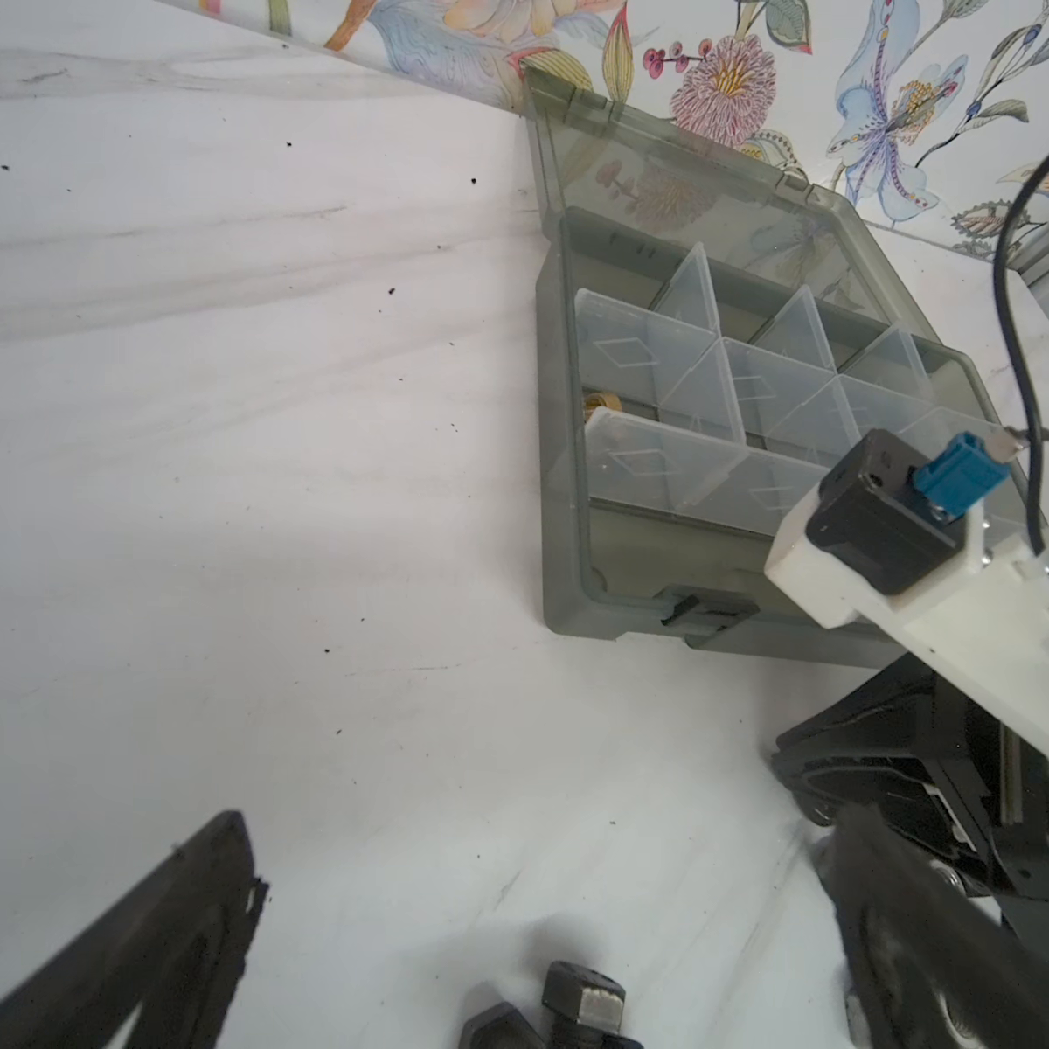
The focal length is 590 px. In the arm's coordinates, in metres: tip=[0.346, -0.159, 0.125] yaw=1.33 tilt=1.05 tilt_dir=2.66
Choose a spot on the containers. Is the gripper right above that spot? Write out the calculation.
Containers: at (631, 363)
Going straight down, the gripper lands at: (410, 863)
Offset right in the picture ~ 0.074 m
Offset up in the picture ~ 0.191 m
Picture right, in the arm's axes = (cos(yaw), sin(yaw)) = (cos(1.33), sin(1.33)) = (0.238, 0.971)
Picture up, in the arm's axes = (-sin(yaw), cos(yaw)) = (-0.971, 0.238)
Move = offset right * picture right + offset up * picture up = 0.074 * (0.238, 0.971) + 0.191 * (-0.971, 0.238) = (-0.168, 0.117) m
New position = tip + move = (0.346, -0.159) + (-0.168, 0.117) = (0.178, -0.042) m
Length of the move = sqrt((-0.168)**2 + 0.117**2) = 0.205 m
Lined up (within 0.02 m)? 0.205 >= 0.02, so no
